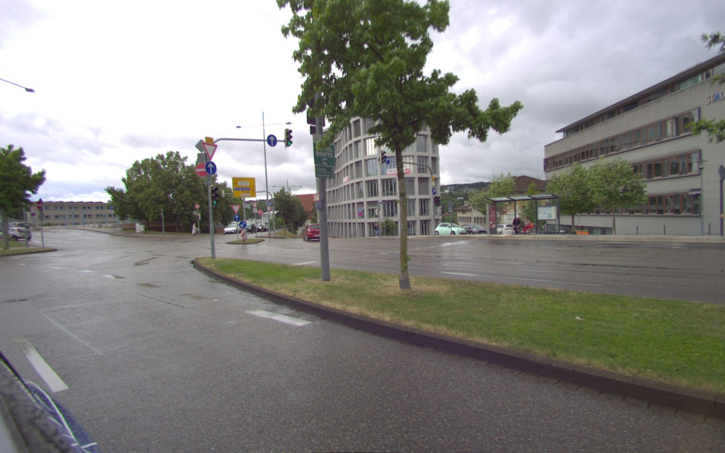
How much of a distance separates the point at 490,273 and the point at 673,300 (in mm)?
5110

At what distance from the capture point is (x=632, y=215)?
123ft

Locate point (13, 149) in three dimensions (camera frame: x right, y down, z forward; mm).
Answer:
(-23359, -5022, 25621)

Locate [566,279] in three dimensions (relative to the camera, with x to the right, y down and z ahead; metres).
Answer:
(5.57, 1.39, 9.99)

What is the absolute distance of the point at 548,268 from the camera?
12.1m

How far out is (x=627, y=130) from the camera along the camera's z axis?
125ft

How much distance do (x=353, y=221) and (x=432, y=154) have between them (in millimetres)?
18655

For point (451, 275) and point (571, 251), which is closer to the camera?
point (451, 275)

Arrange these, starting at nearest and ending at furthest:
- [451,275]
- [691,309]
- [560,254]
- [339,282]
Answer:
1. [691,309]
2. [339,282]
3. [451,275]
4. [560,254]

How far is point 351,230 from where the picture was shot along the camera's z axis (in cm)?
7404

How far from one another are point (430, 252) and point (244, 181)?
19.7 meters

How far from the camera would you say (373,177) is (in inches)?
2596

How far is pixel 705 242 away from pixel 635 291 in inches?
619

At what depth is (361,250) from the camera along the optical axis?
22718mm

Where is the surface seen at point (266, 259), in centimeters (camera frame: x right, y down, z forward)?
(-426, 157, 1771)

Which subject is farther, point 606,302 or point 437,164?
point 437,164

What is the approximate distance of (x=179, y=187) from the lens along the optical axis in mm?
57258

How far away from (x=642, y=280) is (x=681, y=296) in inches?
78.3

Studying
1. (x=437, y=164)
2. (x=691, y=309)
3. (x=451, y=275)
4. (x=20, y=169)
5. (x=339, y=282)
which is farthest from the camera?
(x=437, y=164)

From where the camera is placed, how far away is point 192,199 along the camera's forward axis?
186 feet

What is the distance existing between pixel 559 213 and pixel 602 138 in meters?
22.8

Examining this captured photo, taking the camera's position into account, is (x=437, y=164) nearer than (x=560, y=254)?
No

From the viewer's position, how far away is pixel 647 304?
244 inches
